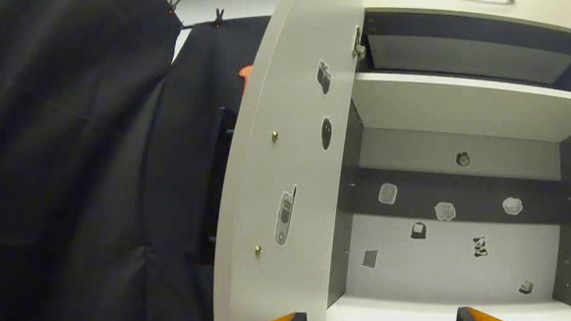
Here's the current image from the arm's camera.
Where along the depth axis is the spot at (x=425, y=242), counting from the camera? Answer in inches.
~25.0 in
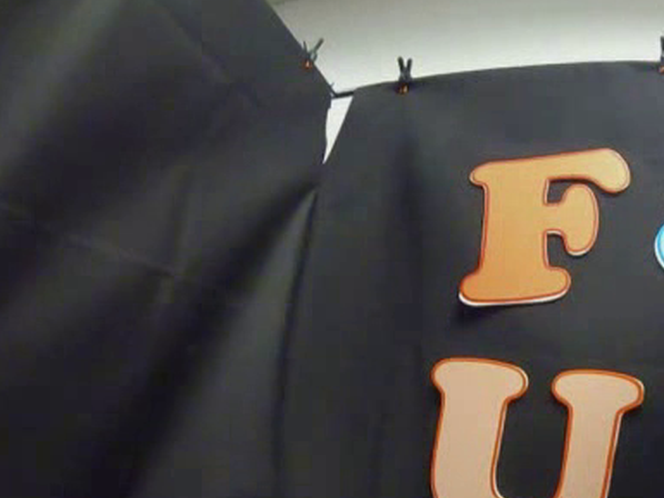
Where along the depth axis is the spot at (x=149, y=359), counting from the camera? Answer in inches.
~27.2 in
